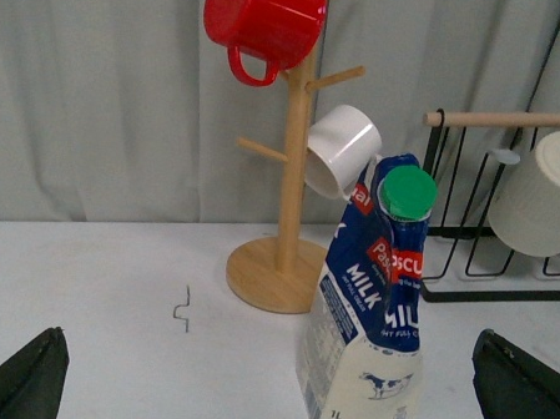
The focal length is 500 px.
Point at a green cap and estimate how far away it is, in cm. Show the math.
Pixel: (408, 192)
Opposite edges: (381, 192), (435, 192)
Size in pixels = 435 - 381 = 54 px
Physical size ≈ 3.0 cm
Depth = focal length · physical size / size in pixels = 500 · 3.0 / 54 = 27.8 cm
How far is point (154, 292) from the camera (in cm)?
52.4
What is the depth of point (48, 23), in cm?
49.1
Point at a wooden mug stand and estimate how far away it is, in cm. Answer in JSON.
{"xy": [272, 271], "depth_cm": 53.0}
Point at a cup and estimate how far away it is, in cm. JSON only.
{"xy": [263, 9], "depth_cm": 35.3}
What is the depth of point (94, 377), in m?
0.425
